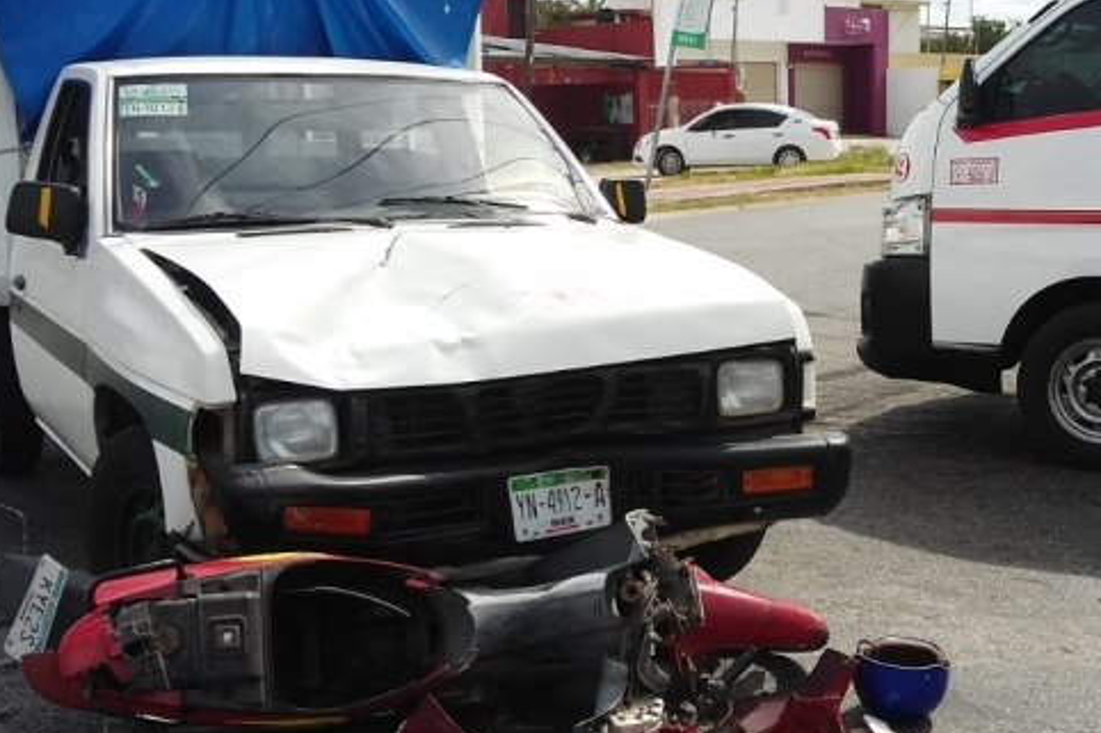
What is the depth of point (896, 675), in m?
4.289
